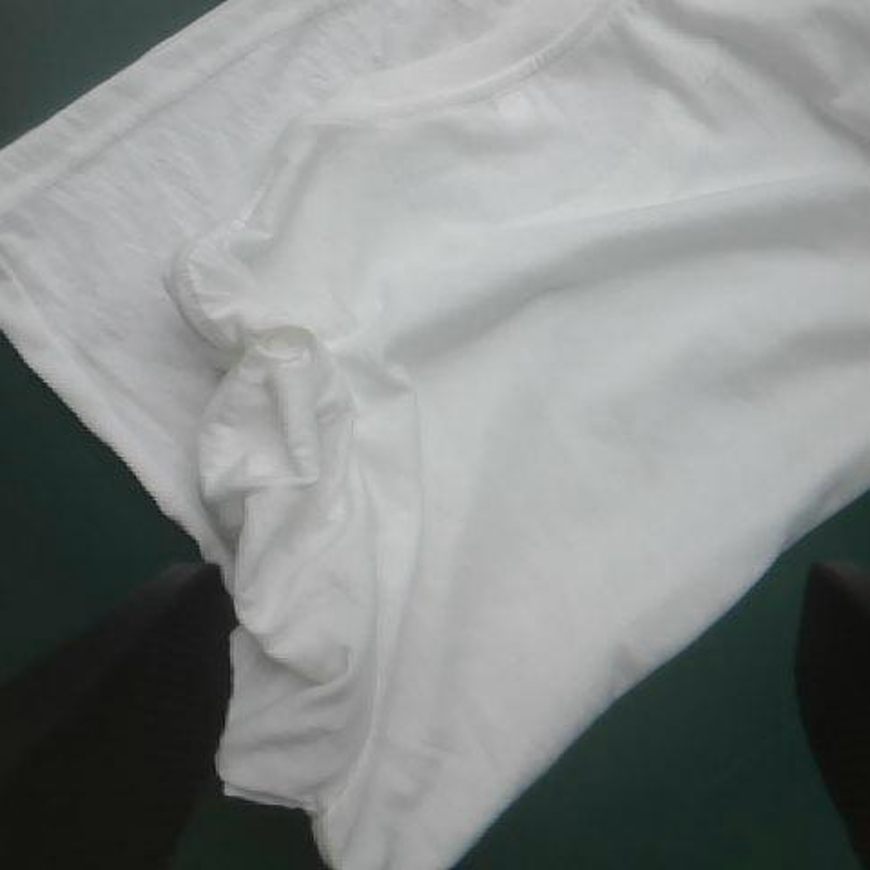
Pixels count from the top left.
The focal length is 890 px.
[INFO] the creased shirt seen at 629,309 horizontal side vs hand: right
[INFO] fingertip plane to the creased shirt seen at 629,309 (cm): 26.1
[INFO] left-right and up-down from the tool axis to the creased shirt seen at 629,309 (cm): right 5.0 / down 2.9
